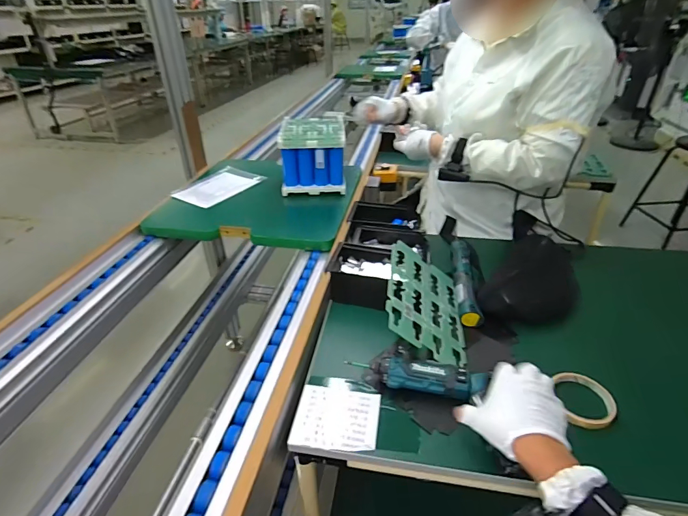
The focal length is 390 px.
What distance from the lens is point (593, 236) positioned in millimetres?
1517

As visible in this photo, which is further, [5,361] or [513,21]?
[513,21]

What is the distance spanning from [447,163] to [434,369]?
1.737ft

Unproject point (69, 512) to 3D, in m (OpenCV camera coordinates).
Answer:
(-0.568, 0.526, 0.811)

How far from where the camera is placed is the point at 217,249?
4.945ft

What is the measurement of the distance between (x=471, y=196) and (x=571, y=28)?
1.310 ft

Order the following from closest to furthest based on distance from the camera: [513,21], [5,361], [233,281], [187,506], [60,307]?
[187,506] < [5,361] < [60,307] < [513,21] < [233,281]

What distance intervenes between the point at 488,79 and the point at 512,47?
0.271 ft

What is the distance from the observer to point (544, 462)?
0.400 meters

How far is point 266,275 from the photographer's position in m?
1.642

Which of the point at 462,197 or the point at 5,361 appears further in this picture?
the point at 462,197

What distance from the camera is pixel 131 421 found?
980mm

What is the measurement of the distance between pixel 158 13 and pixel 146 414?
1051mm

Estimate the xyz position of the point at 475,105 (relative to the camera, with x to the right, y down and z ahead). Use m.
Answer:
(0.312, -0.363, 0.933)

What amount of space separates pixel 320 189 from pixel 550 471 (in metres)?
0.873

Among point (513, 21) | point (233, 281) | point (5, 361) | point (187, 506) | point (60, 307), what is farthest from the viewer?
point (233, 281)

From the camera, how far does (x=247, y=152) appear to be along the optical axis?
152.7 centimetres

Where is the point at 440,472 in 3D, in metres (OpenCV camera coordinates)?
(0.124, 0.274, 0.502)

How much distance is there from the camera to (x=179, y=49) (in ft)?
3.656

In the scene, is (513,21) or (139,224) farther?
(139,224)

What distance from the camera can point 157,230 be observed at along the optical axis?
0.981m

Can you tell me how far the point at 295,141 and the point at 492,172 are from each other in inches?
19.65

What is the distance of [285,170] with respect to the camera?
42.77 inches
